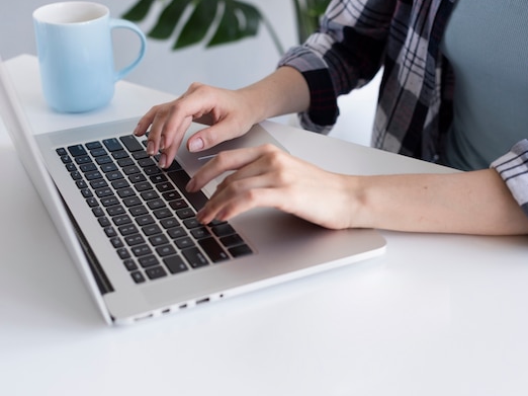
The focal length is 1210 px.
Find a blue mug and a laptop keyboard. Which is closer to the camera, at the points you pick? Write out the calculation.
Blue mug: pixel (79, 55), depth ≈ 134.0 cm
Laptop keyboard: pixel (148, 210), depth ≈ 113.5 cm
Depths: 113.5 < 134.0
Answer: laptop keyboard
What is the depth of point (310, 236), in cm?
110.7
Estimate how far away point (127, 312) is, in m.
1.005
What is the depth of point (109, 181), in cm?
118.8
